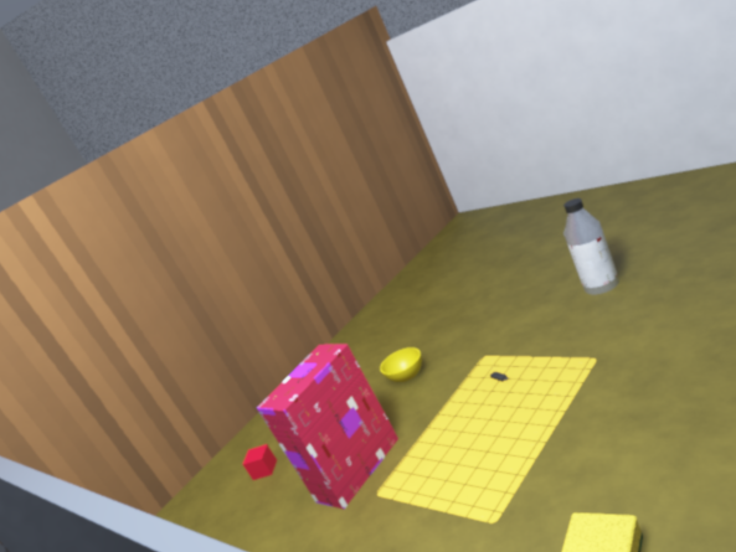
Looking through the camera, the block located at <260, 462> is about 113.5 centimeters away.
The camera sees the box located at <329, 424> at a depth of 97.2 centimeters.
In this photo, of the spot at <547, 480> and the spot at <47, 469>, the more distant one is the spot at <47, 469>.
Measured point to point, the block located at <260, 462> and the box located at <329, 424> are 23.4 centimeters apart.
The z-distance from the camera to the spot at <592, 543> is 70.6 centimeters.
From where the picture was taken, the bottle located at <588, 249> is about 117.4 centimeters away.
